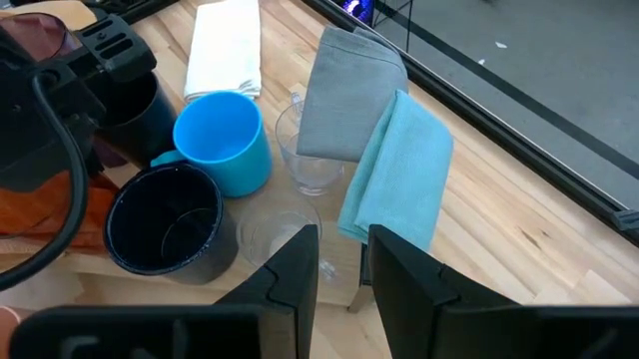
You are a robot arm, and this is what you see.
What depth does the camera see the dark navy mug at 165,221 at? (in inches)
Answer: roughly 14.0 inches
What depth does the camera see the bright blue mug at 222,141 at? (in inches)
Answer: roughly 14.8 inches
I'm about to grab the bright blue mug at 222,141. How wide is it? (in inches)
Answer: roughly 4.6 inches
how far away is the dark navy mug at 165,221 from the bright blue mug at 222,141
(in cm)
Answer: roughly 11.0 centimetres
